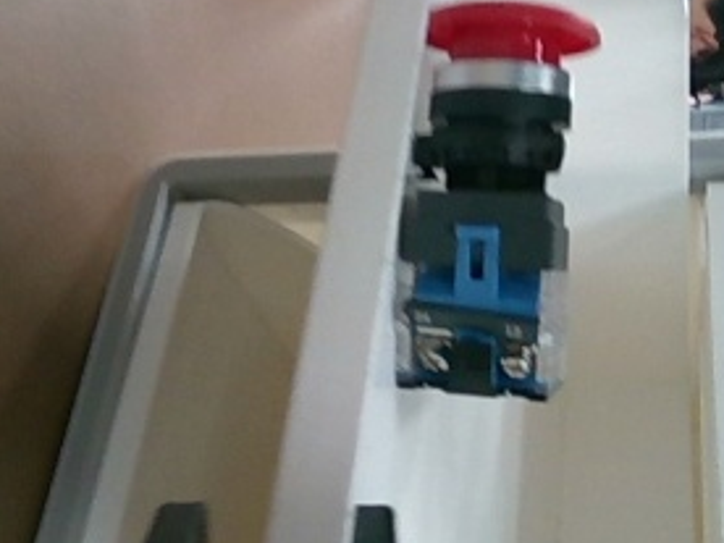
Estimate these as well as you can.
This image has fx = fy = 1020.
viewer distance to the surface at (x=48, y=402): 345 mm
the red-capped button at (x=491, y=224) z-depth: 198 mm
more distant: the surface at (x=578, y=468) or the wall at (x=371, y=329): the surface at (x=578, y=468)
